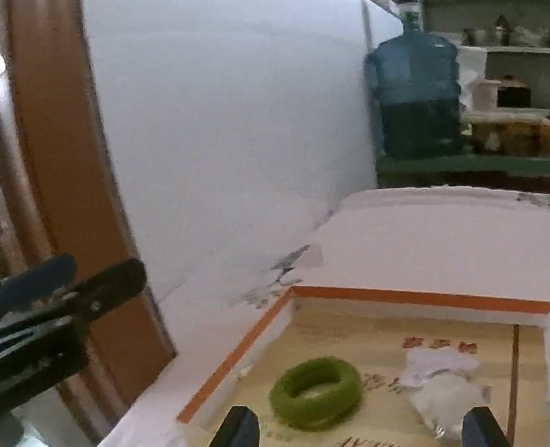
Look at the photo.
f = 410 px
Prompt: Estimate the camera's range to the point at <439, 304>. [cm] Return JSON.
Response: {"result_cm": 39.4}

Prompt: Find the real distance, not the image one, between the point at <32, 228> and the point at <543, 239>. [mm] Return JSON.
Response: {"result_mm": 663}

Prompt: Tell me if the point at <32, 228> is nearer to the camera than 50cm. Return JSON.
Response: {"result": true}

